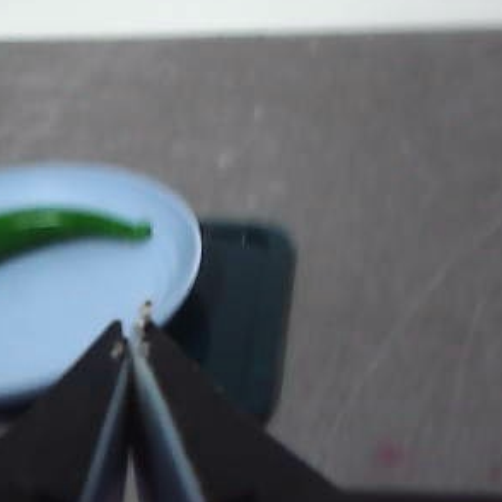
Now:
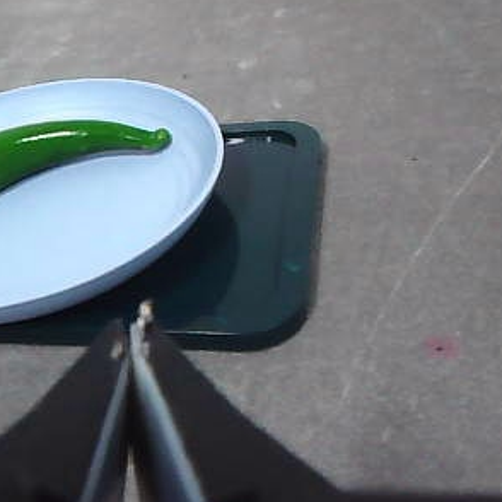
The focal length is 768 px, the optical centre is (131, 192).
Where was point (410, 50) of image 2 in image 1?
[377, 161]
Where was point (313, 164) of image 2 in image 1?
[282, 268]
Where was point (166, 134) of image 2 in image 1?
[148, 225]
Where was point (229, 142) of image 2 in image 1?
[206, 238]
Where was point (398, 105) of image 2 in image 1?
[364, 214]
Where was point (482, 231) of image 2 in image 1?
[433, 346]
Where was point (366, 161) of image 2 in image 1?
[331, 268]
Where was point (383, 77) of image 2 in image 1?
[351, 186]
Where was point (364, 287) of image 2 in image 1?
[324, 393]
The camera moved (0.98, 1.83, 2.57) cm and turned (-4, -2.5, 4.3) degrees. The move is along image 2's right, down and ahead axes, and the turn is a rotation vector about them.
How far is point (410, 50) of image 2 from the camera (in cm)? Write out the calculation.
Match in image 1: (377, 161)
Lens distortion: small
With the camera's turn undone = (377, 161) rotated by (4, 2.5, -4.3) degrees = (411, 86)
Parallax in y = 86 - 50 = 36 px
Pixels from centre = 86 - 192 = -106 px
Depth = (focal length * move down - pixels from centre * move ahead) / parallax = (768 * 1.83 - (-106) * 2.57) / 36 = (1405.44 - (-272.42)) / 36 = 1677.86 / 36 = 46.6 cm
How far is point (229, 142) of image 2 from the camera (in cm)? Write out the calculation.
Match in image 1: (206, 238)
Lens distortion: small
With the camera's turn undone = (206, 238) rotated by (4, 2.5, -4.3) degrees = (241, 177)
Parallax in y = 177 - 142 = 35 px
Pixels from centre = 177 - 192 = -15 px
Depth = (focal length * move down - pixels from centre * move ahead) / parallax = (768 * 1.83 - (-15) * 2.57) / 35 = (1405.44 - (-38.55)) / 35 = 1443.99 / 35 = 41.3 cm
